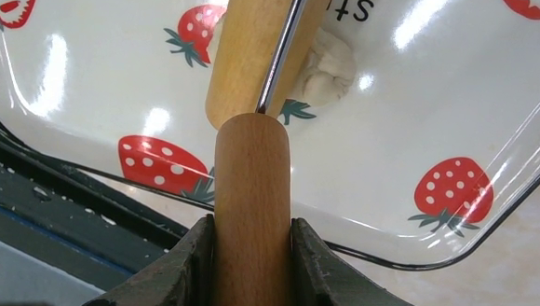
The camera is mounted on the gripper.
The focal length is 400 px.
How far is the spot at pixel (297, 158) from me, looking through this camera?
Around 267 mm.

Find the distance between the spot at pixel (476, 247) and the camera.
Around 288 mm.

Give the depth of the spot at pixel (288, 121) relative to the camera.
Around 251 mm.

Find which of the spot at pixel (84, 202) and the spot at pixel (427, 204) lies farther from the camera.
The spot at pixel (84, 202).

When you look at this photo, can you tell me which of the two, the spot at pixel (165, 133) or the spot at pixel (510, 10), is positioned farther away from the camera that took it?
The spot at pixel (165, 133).

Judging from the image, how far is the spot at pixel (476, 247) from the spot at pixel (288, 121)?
Around 167 mm.

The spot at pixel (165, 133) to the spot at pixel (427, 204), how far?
Around 185 mm.

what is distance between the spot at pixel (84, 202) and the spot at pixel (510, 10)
Around 334 mm.

